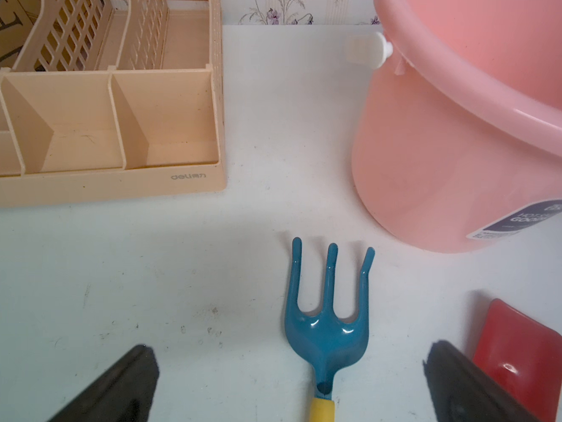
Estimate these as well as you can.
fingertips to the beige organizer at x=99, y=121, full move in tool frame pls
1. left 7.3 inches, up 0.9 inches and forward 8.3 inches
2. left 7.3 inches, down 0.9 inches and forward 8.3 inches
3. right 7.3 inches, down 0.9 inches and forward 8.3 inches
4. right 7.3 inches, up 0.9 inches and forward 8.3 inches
1
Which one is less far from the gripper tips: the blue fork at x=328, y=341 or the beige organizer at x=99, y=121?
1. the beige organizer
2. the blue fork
2
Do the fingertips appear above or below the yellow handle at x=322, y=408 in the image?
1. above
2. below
1
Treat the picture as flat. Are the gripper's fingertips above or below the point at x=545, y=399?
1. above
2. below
1
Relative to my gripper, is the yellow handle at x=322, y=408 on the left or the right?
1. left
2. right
2
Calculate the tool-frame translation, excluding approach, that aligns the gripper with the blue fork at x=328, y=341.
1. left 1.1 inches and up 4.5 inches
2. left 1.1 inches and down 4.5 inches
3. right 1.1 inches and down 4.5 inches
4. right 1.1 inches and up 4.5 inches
3
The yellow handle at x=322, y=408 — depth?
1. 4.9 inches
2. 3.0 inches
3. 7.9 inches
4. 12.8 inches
3
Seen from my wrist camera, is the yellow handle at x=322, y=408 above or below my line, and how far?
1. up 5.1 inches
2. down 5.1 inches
2
